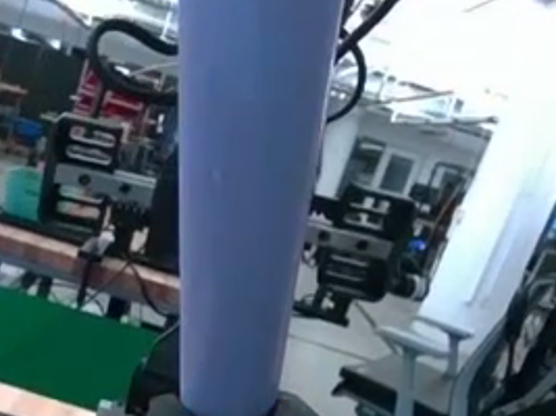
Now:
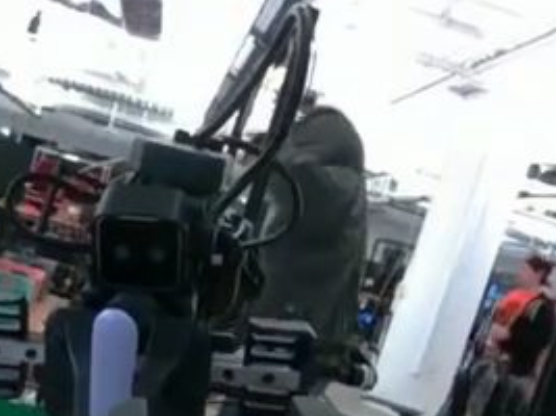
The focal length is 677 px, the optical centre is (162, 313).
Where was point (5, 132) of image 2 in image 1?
[55, 44]
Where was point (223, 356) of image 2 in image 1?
moved
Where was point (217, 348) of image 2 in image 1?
moved
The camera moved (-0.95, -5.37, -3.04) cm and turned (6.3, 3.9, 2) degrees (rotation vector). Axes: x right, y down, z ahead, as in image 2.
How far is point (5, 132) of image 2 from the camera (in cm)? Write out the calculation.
Match in image 1: (55, 44)
Lens distortion: small
Corrected for the turn = (55, 44) rotated by (-6.3, -3.9, -2) degrees = (4, 129)
Disparity in y = 129 − 132 = -3 px, too small to triangulate
Estimated depth ≈ 529.5 cm
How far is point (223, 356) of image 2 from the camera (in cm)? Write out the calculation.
Match in image 1: it moved, so can't triangulate
Estimated depth ≈ 36.5 cm
